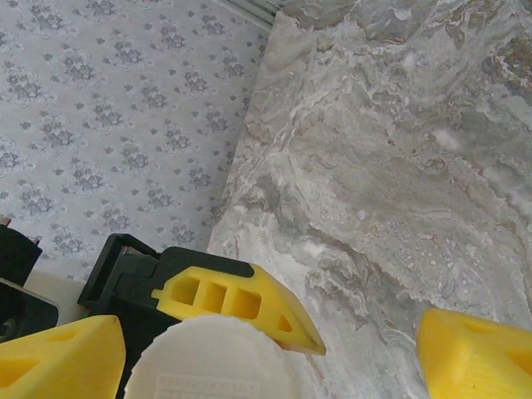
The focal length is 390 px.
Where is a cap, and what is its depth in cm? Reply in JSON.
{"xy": [211, 372], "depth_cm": 9.4}
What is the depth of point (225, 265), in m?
0.15
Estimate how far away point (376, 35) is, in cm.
47.0
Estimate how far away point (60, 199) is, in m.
0.65
